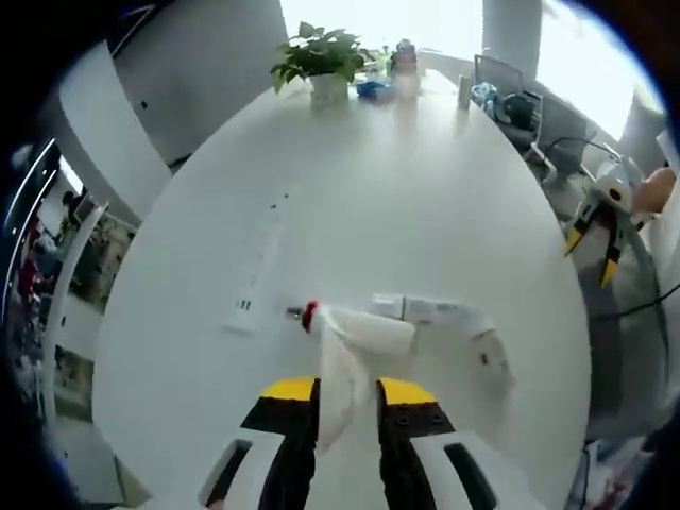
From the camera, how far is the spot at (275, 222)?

It's about 0.389 m away.

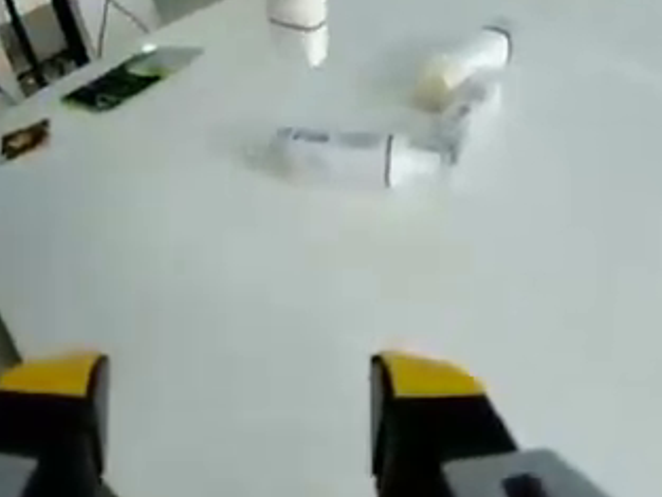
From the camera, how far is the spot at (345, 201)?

It's about 0.292 m away.

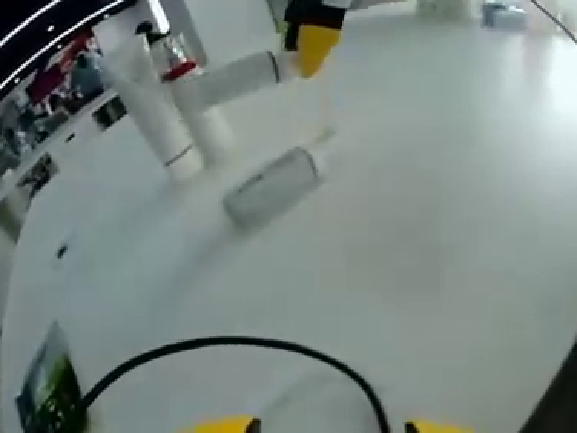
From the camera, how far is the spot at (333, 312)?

It's about 0.188 m away.

